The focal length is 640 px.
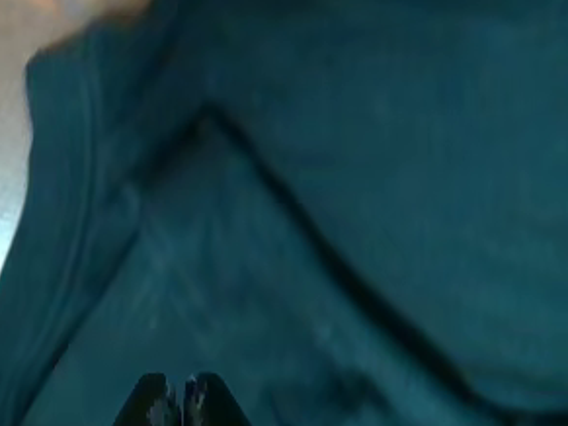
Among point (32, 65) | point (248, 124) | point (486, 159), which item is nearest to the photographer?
point (32, 65)

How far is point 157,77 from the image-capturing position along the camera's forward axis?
0.649 feet

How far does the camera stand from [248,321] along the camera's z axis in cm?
21.8

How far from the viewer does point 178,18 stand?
19.6cm

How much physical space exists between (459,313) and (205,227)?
0.096 metres

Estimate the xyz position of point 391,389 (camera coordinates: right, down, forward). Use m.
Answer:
(0.036, 0.062, 0.234)

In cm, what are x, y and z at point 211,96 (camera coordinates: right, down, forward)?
(-2.4, -3.8, 20.4)

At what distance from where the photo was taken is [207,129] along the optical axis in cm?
20.5

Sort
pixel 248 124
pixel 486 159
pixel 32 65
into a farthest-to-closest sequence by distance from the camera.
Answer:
pixel 486 159
pixel 248 124
pixel 32 65

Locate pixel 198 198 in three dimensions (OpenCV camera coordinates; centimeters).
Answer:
(-2.9, -0.5, 20.6)

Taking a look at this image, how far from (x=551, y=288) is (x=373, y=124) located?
90 millimetres

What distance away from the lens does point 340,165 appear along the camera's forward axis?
0.218 metres

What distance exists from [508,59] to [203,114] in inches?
4.14

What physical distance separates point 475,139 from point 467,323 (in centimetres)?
6.5

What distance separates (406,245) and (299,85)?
67 mm

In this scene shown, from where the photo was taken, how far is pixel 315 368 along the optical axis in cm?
22.6

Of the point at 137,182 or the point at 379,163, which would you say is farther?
the point at 379,163

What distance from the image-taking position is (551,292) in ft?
0.804

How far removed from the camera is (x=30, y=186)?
193 millimetres

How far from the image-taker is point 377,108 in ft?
0.714

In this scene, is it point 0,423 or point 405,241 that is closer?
point 0,423

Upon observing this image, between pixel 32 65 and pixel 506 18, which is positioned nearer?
pixel 32 65
